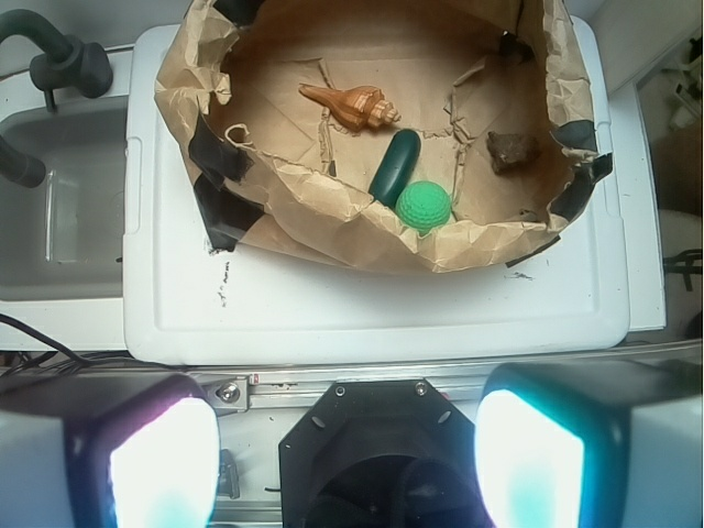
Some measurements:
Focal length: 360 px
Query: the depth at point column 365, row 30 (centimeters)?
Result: Maybe 29 cm.
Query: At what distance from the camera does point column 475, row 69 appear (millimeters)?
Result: Maybe 282 mm.
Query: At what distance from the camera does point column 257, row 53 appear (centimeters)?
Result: I'd say 29 cm.
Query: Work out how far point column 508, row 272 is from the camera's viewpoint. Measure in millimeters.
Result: Roughly 290 mm from the viewpoint.
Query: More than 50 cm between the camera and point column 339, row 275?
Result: no
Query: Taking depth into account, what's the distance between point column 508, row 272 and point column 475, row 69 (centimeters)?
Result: Just about 17 cm.
